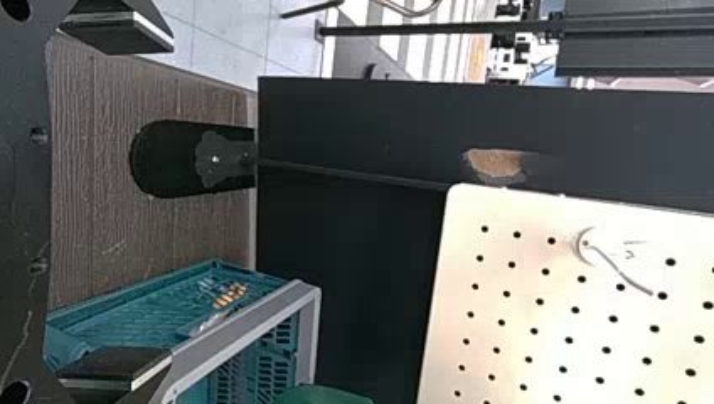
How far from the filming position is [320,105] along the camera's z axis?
17.55 inches

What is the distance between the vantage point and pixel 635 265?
0.365 metres

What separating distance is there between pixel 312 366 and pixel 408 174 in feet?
0.818

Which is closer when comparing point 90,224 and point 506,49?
point 90,224

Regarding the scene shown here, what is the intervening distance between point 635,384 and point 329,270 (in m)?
0.362

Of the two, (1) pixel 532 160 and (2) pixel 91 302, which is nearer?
(2) pixel 91 302

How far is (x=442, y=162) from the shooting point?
42.0cm

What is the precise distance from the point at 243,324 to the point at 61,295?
0.148m

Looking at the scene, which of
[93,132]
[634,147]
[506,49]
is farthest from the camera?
[506,49]

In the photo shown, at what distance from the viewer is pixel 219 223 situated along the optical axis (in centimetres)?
45.3

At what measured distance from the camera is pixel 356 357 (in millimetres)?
500

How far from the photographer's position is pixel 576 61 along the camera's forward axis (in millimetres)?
998

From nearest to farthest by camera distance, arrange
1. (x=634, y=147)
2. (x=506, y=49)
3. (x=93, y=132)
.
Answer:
(x=93, y=132) → (x=634, y=147) → (x=506, y=49)

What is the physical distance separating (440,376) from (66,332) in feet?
1.283

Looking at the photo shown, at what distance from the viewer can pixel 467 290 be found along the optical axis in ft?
1.409

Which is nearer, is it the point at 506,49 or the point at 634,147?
the point at 634,147

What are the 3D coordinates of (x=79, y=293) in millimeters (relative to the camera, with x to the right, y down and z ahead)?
(-237, 80, 308)

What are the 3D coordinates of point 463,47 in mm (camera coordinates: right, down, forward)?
(1205, -1732, 4106)

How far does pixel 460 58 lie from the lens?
4.166 meters

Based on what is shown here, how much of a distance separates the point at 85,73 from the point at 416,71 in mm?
3451

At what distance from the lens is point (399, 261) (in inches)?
17.99

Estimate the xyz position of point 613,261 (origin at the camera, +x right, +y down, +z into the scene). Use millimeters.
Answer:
(253, 60, 356)

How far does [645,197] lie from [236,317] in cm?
42.0
